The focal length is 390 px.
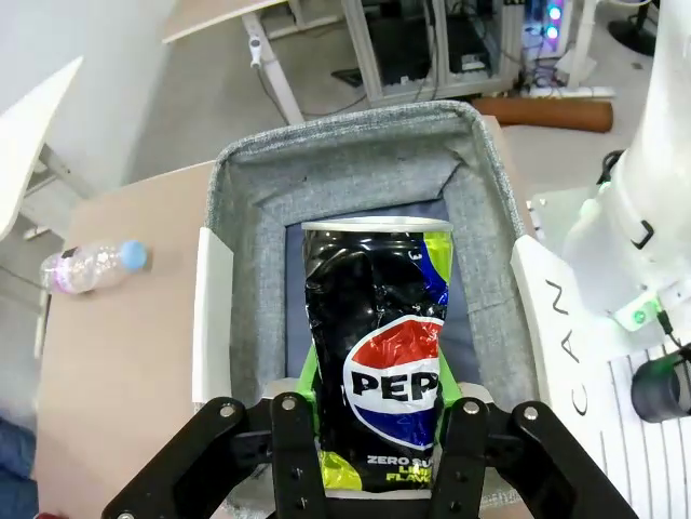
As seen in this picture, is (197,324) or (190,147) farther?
(190,147)

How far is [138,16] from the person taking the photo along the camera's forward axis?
210.0 centimetres

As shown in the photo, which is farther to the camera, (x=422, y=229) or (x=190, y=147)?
(x=190, y=147)

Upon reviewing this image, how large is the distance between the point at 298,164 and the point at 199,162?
156.2 cm

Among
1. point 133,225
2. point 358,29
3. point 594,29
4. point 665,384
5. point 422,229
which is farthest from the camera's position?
point 594,29

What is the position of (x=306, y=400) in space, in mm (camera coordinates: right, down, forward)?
(-12, 40, 111)

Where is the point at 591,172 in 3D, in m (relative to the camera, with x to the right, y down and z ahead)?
(0.925, -0.349, 1.247)

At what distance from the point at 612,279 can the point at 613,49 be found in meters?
1.911

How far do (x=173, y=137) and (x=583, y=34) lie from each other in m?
1.976

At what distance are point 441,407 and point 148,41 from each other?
3002 millimetres

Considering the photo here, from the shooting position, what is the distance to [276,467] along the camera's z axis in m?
0.085

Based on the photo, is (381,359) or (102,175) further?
(102,175)

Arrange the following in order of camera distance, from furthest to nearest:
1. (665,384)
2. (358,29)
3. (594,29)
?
1. (594,29)
2. (358,29)
3. (665,384)

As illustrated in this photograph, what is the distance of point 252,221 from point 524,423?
0.304 meters

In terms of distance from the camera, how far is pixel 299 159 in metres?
0.334

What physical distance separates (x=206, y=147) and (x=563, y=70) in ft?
5.517

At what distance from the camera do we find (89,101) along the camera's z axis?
1655mm

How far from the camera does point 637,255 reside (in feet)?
0.985

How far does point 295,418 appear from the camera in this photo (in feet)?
0.336

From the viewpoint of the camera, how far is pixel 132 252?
1.254 ft

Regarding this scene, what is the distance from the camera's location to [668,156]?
217 mm

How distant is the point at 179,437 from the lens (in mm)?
93

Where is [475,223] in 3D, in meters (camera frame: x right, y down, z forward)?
(0.112, -0.036, 0.324)
